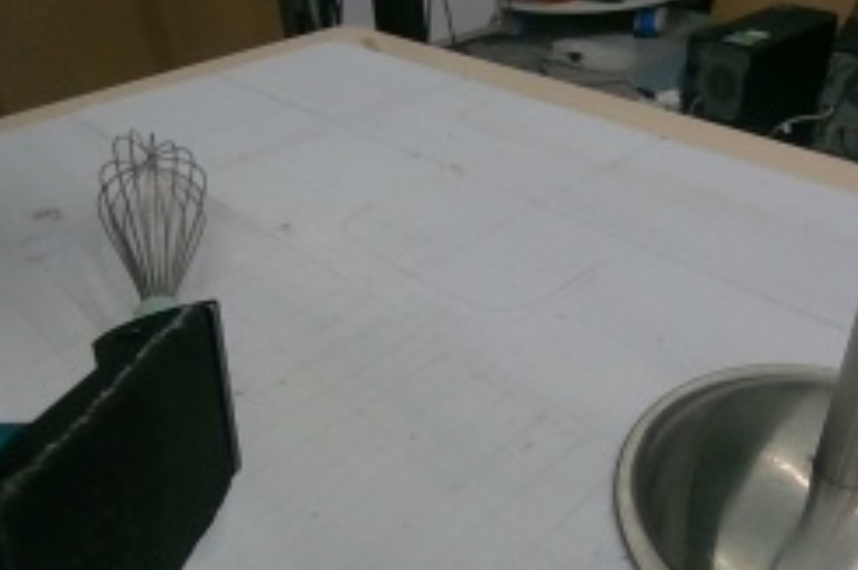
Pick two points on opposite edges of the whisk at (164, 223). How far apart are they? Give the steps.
Physical span ≈ 5.6 cm
Opposite edges: (103, 223), (201, 223)
Span in the image = 201 − 103 = 98 px
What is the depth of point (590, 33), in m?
3.067
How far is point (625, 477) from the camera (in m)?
0.270
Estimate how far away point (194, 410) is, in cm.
8.0
